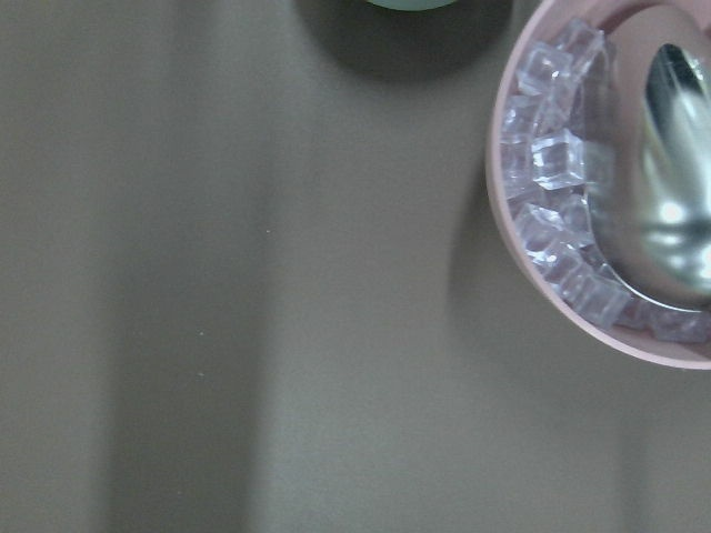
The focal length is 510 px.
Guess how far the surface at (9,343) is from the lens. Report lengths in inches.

12.6in

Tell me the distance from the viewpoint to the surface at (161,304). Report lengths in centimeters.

32.3cm

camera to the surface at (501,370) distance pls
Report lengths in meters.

0.331m

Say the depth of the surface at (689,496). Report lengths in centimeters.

33.6cm

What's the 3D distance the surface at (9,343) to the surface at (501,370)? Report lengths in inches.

12.2in

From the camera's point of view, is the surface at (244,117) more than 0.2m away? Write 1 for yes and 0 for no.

1

